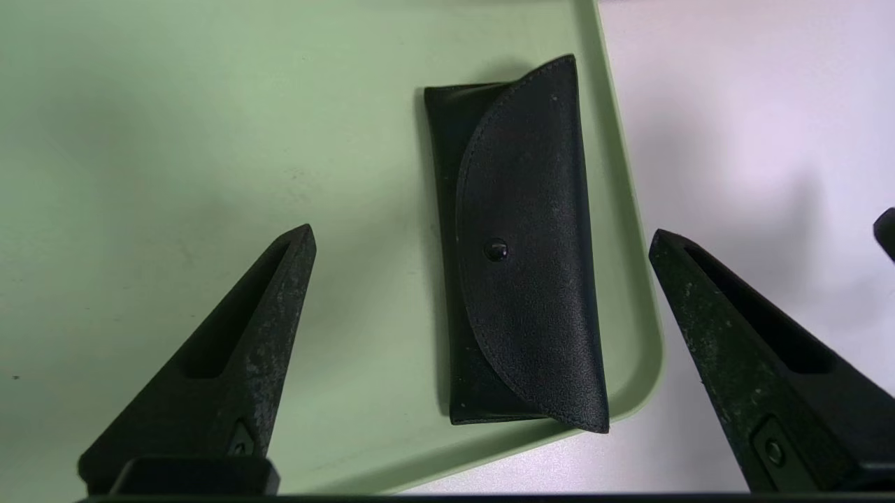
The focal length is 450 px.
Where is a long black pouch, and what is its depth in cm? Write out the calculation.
Position in the image: (521, 244)
Endpoints: (502, 82), (530, 419)
Size in pixels = √((530 − 502)² + (419 − 82)²) = 338 px
Physical size ≈ 15.4 cm
Depth = focal length × physical size / size in pixels = 450 × 15.4 / 338 = 20.5 cm
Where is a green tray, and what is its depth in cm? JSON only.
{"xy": [175, 140], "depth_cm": 20.1}
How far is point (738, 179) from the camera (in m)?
0.275
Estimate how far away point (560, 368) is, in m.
0.198
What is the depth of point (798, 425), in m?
0.070
